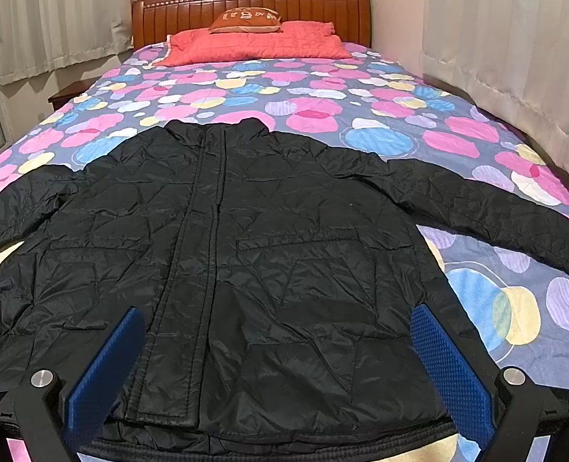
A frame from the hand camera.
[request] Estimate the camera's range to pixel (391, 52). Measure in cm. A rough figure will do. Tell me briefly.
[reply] From where the picture was taken, pixel (391, 52) is about 155 centimeters away.
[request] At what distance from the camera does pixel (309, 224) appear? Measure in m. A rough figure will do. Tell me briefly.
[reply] The distance between the lens and pixel (309, 224) is 0.42 meters.
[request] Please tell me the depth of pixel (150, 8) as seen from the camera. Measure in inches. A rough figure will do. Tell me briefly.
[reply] Measured from the camera, pixel (150, 8) is 63 inches away.
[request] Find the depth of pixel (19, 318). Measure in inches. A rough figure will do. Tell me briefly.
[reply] The distance between the lens and pixel (19, 318) is 11 inches.
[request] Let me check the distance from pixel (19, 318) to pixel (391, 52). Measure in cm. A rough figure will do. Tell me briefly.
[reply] Pixel (19, 318) and pixel (391, 52) sit about 189 centimeters from each other.
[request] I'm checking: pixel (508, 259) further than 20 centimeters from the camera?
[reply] yep
